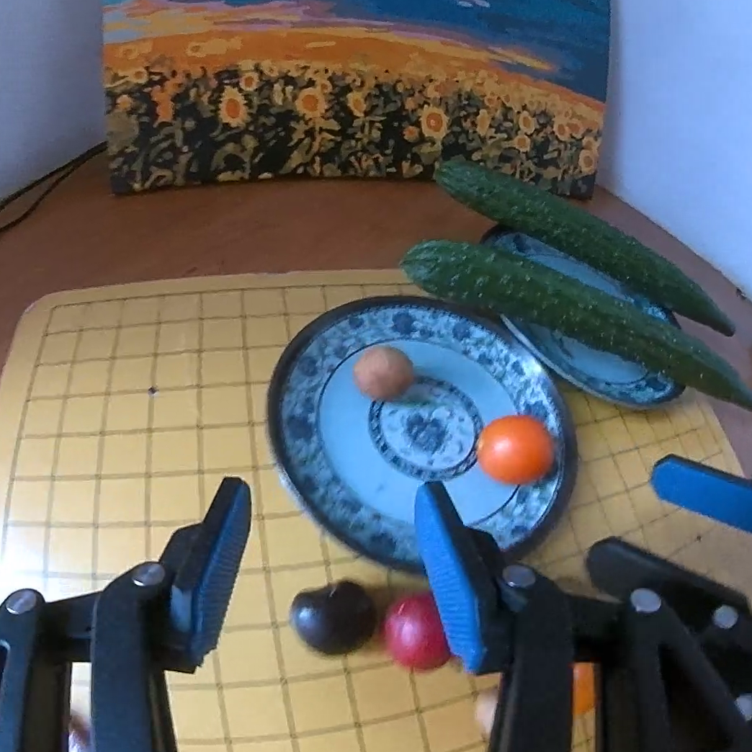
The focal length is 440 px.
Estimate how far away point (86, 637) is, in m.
0.06
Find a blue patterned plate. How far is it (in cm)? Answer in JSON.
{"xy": [318, 461], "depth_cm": 18.1}
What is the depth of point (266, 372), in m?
0.21
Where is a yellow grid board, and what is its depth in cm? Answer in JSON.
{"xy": [117, 404], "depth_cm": 19.3}
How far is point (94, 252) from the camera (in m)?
0.26
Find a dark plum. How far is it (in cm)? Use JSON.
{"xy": [332, 615], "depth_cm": 12.8}
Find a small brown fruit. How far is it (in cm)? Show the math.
Position in the image: (382, 371)
Edge pixels: (359, 358), (407, 389)
Size in the image = √((407 − 359)² + (389 − 358)²) = 57 px
True size ≈ 2.6 cm
Depth = focal length × true size ÷ size in the image = 440 × 2.6 ÷ 57 = 20.1 cm
